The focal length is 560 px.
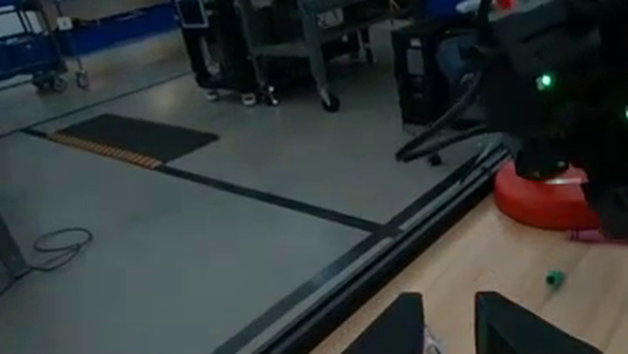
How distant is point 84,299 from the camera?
230.9 cm

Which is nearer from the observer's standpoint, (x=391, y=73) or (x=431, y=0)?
(x=431, y=0)

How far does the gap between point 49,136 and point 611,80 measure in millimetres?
4777

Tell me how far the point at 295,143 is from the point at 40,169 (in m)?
1.686

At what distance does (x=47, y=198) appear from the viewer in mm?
3407

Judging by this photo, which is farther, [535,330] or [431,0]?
[431,0]

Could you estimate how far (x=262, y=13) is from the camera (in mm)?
4224

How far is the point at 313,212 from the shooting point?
8.516 feet

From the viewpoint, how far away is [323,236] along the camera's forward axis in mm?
2378

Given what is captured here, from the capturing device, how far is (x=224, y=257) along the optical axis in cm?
239.0

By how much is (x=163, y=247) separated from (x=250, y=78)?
2.243m

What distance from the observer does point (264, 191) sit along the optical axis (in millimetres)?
2933

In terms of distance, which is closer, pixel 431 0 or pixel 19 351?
pixel 19 351

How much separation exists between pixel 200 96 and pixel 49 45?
177.3 centimetres

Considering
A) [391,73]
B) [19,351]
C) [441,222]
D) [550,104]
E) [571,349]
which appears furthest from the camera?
[391,73]

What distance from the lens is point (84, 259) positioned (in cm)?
262.9

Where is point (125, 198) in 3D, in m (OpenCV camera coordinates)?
(-0.982, 0.123, 3.186)

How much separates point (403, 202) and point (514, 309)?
246.1cm

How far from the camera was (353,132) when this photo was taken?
3.482 m

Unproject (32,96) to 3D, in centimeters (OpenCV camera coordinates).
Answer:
(-265.1, -75.1, 594.1)

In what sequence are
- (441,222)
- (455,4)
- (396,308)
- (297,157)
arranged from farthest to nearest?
(297,157)
(455,4)
(441,222)
(396,308)

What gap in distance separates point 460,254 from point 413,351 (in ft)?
1.470

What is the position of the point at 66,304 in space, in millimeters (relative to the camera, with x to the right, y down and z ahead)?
(-935, 495, 2294)
